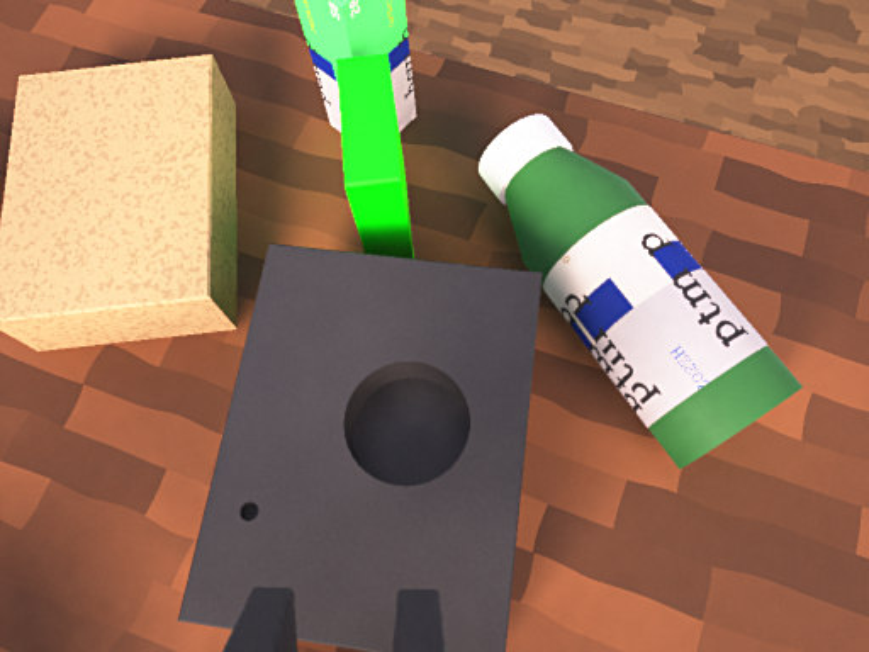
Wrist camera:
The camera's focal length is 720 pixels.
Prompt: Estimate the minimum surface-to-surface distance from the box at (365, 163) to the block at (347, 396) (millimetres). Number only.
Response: 14

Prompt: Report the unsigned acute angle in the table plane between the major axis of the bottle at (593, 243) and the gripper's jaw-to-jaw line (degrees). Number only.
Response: 57

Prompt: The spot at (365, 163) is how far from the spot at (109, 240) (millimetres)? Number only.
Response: 95

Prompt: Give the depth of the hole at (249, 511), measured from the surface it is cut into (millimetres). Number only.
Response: 4

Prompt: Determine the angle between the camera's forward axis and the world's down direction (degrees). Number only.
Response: 20

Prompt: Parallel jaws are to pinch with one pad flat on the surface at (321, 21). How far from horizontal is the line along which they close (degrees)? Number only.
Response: 0

